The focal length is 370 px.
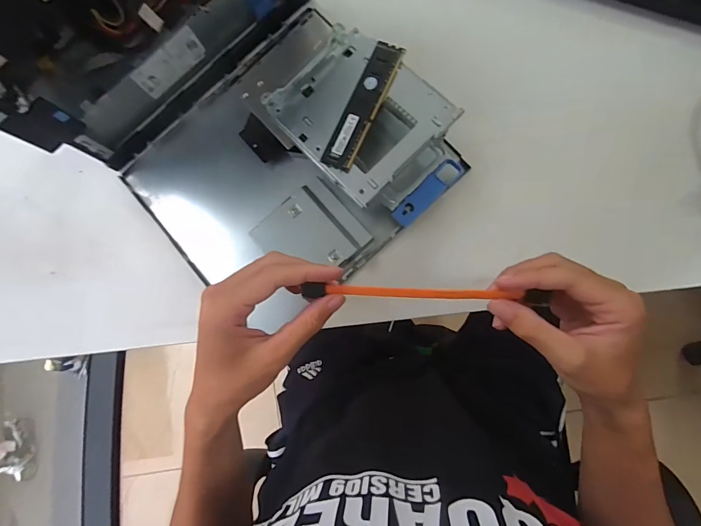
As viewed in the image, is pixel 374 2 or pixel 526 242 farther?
pixel 526 242

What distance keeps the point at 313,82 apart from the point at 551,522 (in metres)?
0.414

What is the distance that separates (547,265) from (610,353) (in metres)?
0.073

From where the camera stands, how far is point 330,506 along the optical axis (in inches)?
9.91

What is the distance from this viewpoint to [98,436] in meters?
1.175

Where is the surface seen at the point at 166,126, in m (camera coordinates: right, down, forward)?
(-0.215, -0.159, 0.430)

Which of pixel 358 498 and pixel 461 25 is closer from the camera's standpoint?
pixel 358 498

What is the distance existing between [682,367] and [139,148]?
1.366 meters

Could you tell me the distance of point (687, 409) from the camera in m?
1.126

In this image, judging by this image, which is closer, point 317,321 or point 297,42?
point 317,321

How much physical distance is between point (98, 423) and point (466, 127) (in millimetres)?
1366

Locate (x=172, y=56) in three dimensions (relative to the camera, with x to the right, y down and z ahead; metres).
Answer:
(-0.187, -0.217, 0.387)

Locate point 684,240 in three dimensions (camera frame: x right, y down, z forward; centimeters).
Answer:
(36.4, -2.5, 40.2)

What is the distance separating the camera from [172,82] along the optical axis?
40.6cm

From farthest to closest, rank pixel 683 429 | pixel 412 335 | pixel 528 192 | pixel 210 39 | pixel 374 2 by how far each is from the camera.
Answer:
pixel 683 429 > pixel 412 335 > pixel 528 192 > pixel 374 2 > pixel 210 39

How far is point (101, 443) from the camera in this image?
1173 millimetres

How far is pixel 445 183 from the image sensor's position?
0.374 m

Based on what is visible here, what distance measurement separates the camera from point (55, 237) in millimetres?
453

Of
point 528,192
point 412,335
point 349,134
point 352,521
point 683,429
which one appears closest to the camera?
point 352,521

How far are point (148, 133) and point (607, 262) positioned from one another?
1.913 feet

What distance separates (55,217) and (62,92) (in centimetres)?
16.0

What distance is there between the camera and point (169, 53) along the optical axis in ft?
1.253

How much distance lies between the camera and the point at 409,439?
37.9 cm
